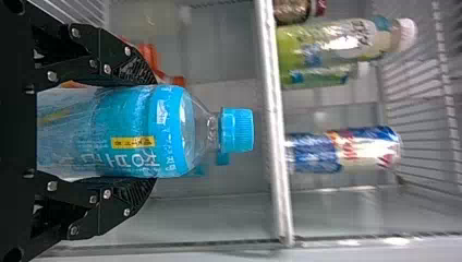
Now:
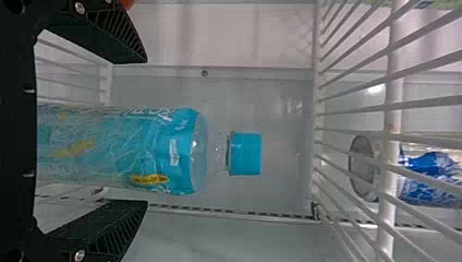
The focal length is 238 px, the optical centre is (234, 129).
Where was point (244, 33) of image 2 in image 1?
[221, 97]
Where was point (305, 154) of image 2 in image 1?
[262, 158]
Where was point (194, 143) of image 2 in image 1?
moved
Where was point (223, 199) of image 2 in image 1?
[220, 189]
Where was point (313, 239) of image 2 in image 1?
[265, 198]
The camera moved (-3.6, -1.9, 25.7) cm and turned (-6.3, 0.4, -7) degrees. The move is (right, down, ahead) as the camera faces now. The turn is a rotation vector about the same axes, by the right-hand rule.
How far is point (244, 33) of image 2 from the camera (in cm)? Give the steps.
In image 1: (221, 97)
Lens distortion: small
Without the rotation = (221, 97) rotated by (6.3, -0.4, 7) degrees = (225, 68)
Parallax in y = 68 - 33 = 35 px
Pixels from centre = 68 - 129 = -61 px
Depth = (focal length * move down - pixels from centre * move ahead) / parallax = (238 * (-1.9) - (-61) * 25.7) / 35 = (-452.2 - (-1567.7)) / 35 = 1115.5 / 35 = 31.9 cm
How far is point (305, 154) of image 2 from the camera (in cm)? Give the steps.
In image 1: (262, 158)
Lens distortion: small
Without the rotation = (262, 158) rotated by (6.3, -0.4, 7) degrees = (258, 135)
Parallax in x = 258 - 305 = -47 px
Pixels from centre = 258 - 234 = 24 px
Depth = (focal length * move right - pixels from centre * move ahead) / parallax = (238 * (-3.6) - 24 * 25.7) / (-47) = (-856.8 - 616.8) / (-47) = -1473.6 / (-47) = 31.4 cm
